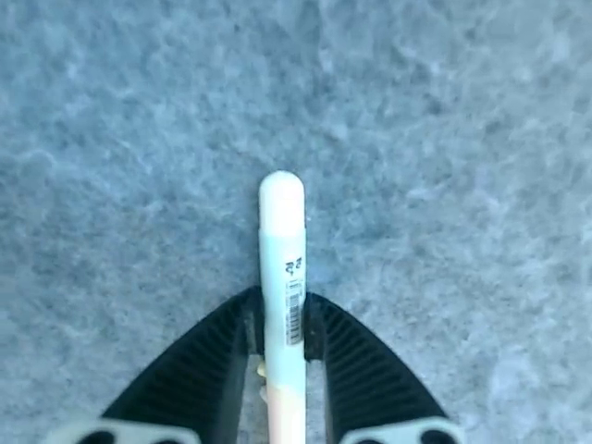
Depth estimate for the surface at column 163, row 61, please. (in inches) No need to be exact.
4 in.
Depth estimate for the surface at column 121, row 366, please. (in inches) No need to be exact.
5 in.
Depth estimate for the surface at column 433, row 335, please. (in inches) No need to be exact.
5 in.
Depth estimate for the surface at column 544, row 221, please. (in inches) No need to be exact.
4 in.
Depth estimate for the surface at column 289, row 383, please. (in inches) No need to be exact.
5 in.
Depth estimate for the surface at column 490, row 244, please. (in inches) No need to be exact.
4 in.
